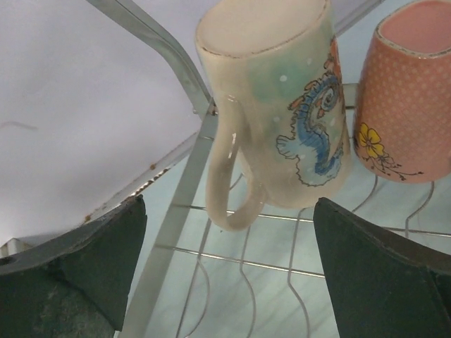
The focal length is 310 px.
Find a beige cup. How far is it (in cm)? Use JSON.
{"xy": [283, 105], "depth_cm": 16.3}
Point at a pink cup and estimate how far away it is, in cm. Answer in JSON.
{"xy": [424, 105], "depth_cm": 17.3}
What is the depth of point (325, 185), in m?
0.23
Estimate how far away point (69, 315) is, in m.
0.08
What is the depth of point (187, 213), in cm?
28.6
